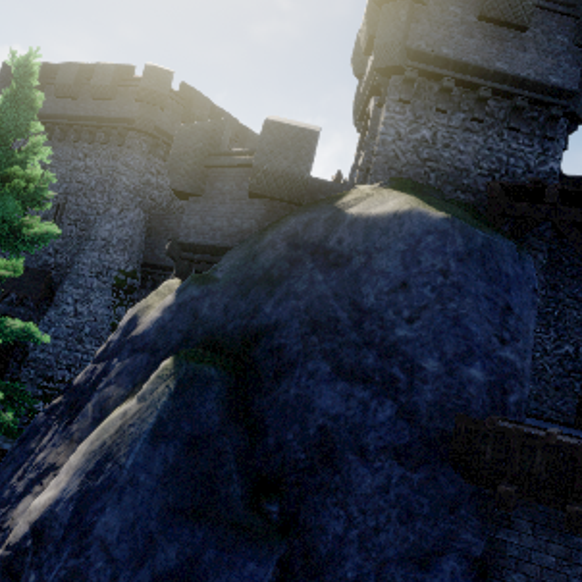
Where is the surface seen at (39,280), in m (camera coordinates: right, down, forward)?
(-11.72, -0.67, 30.85)

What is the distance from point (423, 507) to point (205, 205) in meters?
9.81

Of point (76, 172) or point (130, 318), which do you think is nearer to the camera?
point (130, 318)

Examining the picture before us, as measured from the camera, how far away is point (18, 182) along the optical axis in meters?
16.1

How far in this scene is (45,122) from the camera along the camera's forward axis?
108 feet

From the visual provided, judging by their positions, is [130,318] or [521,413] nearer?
[521,413]

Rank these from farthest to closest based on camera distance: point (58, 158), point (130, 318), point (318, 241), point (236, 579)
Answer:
point (58, 158) → point (130, 318) → point (318, 241) → point (236, 579)

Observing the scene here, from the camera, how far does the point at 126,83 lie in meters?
30.4

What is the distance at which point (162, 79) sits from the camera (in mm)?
29566

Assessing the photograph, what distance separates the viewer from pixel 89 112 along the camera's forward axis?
103 feet

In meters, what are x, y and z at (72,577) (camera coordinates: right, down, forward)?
(-2.95, 3.88, 9.39)

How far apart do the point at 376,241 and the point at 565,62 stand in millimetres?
7947

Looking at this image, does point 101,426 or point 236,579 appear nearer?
point 236,579

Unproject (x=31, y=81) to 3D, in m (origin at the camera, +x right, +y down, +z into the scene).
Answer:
(-6.41, -5.28, 15.77)

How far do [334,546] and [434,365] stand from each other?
330cm

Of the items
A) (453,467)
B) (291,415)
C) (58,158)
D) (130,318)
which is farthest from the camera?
(58,158)

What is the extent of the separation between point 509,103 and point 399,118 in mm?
3051

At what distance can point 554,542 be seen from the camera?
932 centimetres

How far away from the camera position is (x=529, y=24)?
14.8 metres

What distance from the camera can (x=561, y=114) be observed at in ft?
49.7

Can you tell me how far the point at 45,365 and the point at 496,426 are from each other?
23589 millimetres

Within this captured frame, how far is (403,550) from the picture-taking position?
9634 millimetres

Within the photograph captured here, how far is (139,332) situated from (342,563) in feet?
20.9
